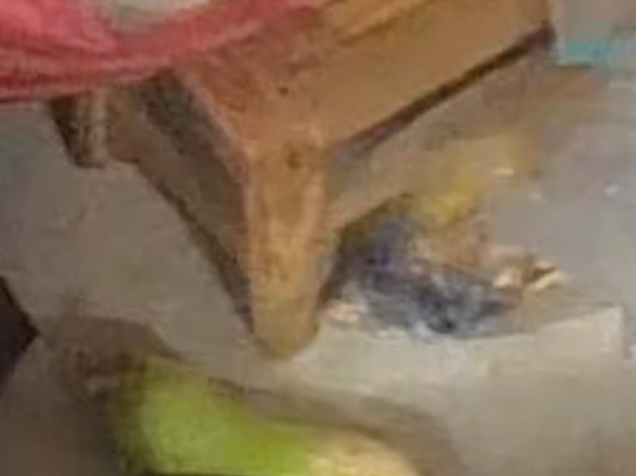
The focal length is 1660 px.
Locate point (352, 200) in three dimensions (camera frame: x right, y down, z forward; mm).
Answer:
(19, -21, 956)

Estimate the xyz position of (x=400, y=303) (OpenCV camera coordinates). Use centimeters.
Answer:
(4.5, 3.6, 91.8)

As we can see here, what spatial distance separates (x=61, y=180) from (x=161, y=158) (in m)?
0.087

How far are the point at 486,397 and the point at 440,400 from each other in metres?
0.024

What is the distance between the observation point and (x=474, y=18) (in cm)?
84.6

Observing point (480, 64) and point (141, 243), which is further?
point (141, 243)

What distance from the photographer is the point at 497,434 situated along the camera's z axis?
0.899 metres

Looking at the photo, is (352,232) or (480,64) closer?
(480,64)

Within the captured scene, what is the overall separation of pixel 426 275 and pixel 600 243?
152 mm

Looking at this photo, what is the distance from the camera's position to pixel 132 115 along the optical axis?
36.87 inches

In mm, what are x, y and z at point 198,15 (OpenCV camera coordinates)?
(-50, -92, 689)

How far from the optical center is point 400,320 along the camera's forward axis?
3.024 ft

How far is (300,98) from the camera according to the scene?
0.810m

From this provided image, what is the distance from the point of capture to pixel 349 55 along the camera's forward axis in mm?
827

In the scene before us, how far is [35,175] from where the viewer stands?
990 millimetres

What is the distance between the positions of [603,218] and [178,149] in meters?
0.266

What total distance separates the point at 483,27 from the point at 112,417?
10.77 inches

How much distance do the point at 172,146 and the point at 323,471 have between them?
21.5 cm

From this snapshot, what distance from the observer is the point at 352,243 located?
3.099ft

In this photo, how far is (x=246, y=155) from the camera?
78.7 centimetres
